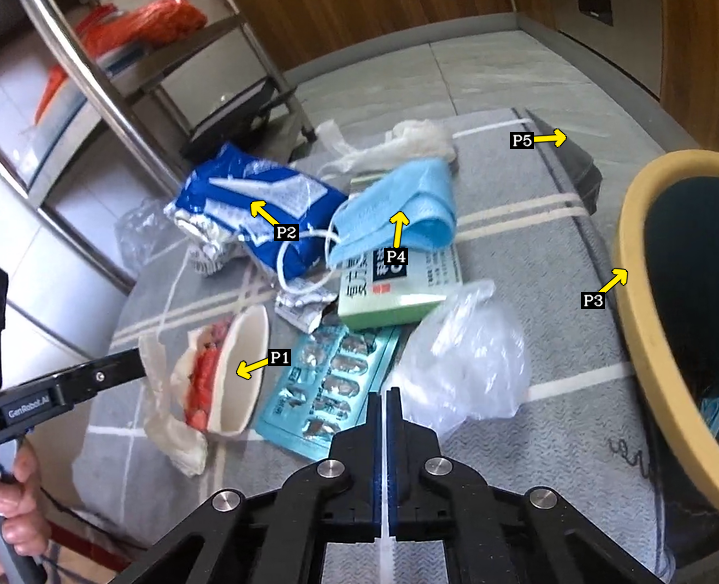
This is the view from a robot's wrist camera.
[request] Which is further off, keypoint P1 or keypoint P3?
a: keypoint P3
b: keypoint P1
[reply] b
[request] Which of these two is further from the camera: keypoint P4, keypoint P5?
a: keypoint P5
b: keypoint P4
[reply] a
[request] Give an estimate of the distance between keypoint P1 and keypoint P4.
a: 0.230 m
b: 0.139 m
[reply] b
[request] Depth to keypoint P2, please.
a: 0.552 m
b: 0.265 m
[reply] b
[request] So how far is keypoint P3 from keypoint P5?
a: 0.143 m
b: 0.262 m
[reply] b
